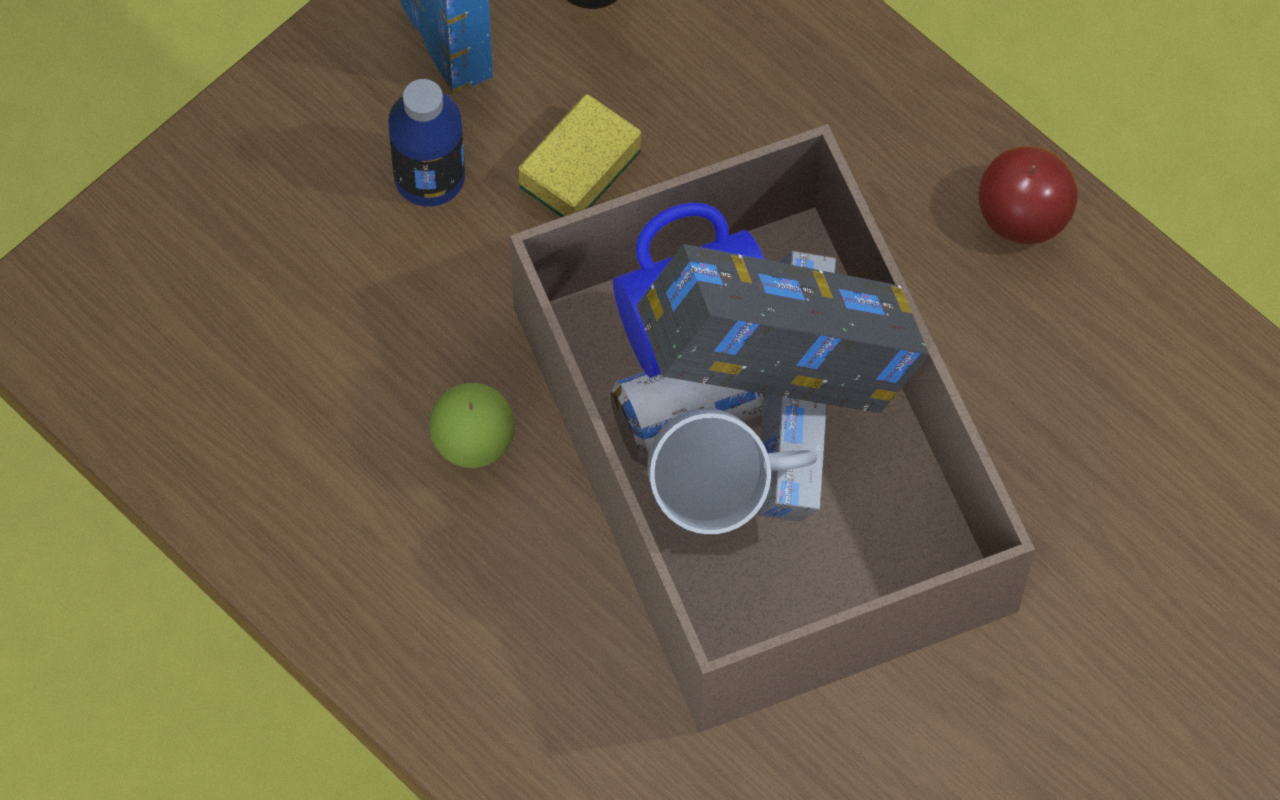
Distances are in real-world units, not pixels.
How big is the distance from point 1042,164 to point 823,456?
31.3 cm

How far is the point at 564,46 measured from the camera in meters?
3.062

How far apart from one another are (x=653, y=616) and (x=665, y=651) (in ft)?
0.092

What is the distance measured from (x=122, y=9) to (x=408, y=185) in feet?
3.307

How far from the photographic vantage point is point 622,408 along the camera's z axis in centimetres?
285.5

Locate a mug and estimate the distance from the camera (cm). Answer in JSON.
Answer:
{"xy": [714, 470], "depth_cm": 281.7}

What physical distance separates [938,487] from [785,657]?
0.757ft

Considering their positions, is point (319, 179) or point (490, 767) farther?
point (319, 179)

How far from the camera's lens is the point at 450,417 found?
285.7 centimetres

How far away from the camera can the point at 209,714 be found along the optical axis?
11.688 ft

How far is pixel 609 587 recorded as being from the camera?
9.383ft

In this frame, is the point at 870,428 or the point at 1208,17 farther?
the point at 1208,17

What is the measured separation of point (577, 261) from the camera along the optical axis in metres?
2.918

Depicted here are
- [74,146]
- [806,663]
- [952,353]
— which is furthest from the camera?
[74,146]

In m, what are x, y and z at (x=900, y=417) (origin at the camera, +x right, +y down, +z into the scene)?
(0.200, 0.013, 2.920)

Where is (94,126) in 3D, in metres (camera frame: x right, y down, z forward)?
(-0.551, -0.276, 3.833)

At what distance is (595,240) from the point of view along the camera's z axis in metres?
2.898

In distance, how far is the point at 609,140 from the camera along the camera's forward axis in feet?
9.801

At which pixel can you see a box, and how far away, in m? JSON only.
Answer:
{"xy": [781, 329], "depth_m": 2.710}
